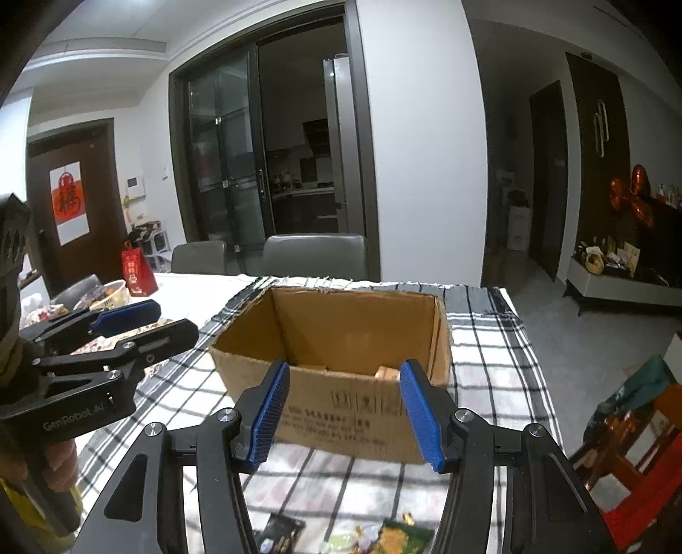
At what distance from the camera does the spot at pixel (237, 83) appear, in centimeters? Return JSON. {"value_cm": 126.4}
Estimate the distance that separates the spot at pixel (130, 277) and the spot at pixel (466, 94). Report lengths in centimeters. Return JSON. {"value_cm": 169.8}
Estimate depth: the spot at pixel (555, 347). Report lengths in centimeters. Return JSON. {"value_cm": 128.5}
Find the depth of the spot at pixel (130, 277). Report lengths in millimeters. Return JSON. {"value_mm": 753}
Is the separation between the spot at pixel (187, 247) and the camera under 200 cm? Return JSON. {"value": true}
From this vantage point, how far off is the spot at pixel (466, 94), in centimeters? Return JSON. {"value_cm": 91.7}
